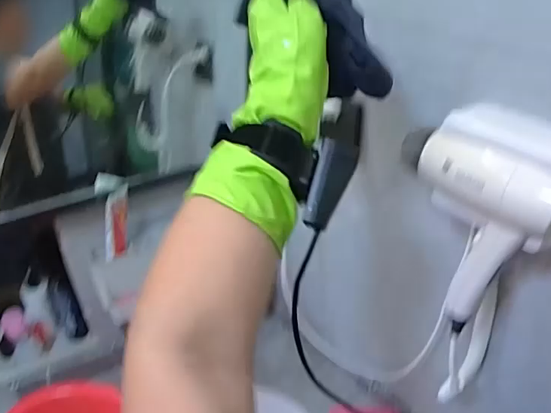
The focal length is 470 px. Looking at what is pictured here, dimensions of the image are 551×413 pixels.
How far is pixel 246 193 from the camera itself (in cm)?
31.2

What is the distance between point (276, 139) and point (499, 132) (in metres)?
0.205

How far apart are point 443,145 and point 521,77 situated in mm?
106

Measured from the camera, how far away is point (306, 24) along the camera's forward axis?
355 millimetres

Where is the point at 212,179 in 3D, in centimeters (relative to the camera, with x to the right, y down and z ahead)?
(-4.4, -1.7, 31.8)

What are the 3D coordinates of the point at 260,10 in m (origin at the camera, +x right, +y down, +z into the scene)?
(-0.019, -0.161, 0.369)

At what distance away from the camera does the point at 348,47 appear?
361mm

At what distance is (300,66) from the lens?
34.8 cm

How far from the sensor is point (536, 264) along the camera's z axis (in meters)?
0.446

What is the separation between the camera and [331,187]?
0.353 m

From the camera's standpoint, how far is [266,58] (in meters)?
0.355

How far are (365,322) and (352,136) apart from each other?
278 millimetres

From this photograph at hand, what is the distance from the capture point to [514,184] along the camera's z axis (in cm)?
35.4

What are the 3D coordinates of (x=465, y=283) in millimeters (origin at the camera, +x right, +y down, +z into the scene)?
(186, 82, 437)

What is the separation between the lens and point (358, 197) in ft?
2.109

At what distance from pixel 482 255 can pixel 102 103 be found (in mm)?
1215
